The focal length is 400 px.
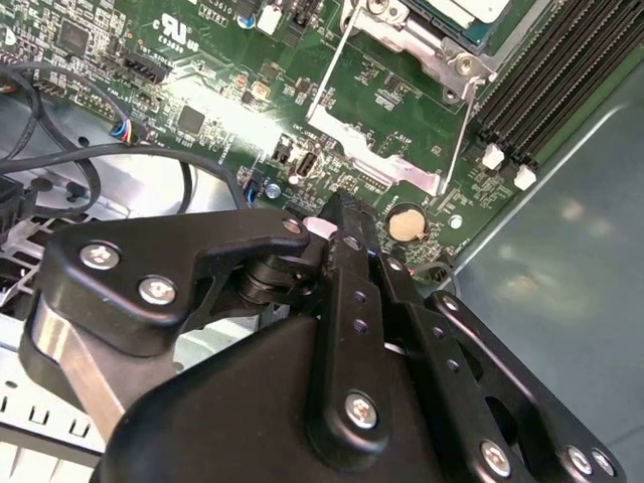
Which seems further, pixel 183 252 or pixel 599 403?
pixel 599 403

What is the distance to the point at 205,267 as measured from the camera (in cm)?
8.8

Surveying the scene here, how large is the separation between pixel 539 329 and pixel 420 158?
9.6 cm

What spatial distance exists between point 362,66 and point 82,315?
15.6 cm

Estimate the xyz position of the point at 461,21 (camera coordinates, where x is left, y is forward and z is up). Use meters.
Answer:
(-0.058, 0.162, 0.089)

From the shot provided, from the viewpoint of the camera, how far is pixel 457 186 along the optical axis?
21.0cm

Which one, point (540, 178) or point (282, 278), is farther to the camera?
point (540, 178)

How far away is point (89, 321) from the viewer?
6.6 centimetres

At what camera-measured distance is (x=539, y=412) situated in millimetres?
89

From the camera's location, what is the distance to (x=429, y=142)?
0.20 metres

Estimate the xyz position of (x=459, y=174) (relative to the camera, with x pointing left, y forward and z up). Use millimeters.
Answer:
(-72, 206, 34)

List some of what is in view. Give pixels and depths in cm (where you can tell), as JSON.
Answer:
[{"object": "cpu cover", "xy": [421, 46], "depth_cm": 16.8}, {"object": "wire locking levers", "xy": [328, 74]}]

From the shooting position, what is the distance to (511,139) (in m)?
0.19

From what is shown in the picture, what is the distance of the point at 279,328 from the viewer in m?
0.08

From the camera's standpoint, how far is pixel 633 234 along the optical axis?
14.6cm

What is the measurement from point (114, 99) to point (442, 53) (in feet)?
0.50

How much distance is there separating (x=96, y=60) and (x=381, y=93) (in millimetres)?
131
